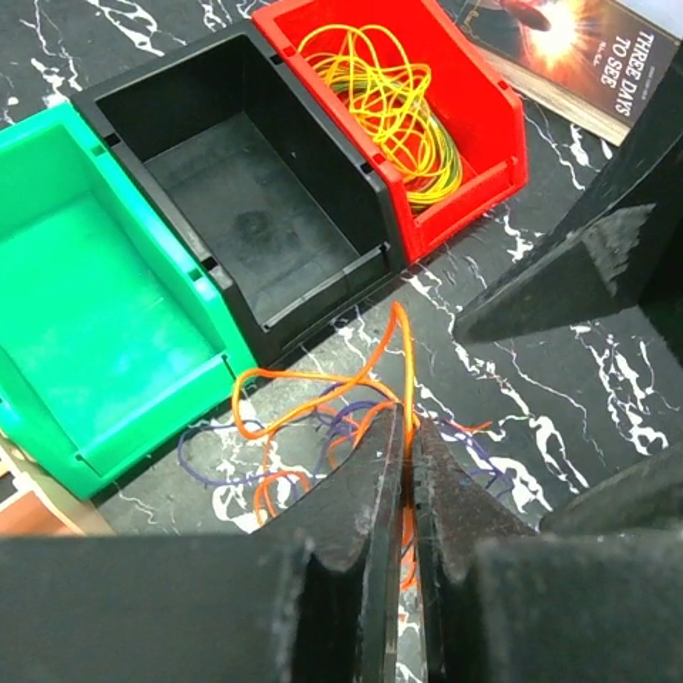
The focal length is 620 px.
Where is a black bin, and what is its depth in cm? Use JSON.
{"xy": [248, 170], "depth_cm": 43.6}
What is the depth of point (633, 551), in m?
0.033
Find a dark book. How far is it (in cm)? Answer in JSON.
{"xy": [575, 50], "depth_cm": 53.3}
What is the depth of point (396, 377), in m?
0.428
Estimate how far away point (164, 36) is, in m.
0.450
